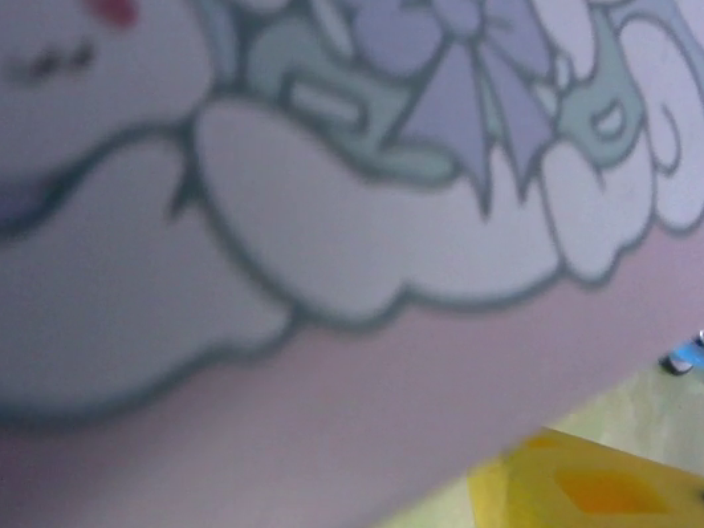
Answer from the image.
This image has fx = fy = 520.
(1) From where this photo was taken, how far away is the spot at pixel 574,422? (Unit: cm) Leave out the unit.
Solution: 17.5
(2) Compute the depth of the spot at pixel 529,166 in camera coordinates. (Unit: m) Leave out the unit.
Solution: 0.036
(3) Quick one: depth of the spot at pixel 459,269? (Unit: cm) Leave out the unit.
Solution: 3.1
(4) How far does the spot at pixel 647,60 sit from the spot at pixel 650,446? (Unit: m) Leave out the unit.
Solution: 0.204
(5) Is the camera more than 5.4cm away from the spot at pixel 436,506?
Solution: yes
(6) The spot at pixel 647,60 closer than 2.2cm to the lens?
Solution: no
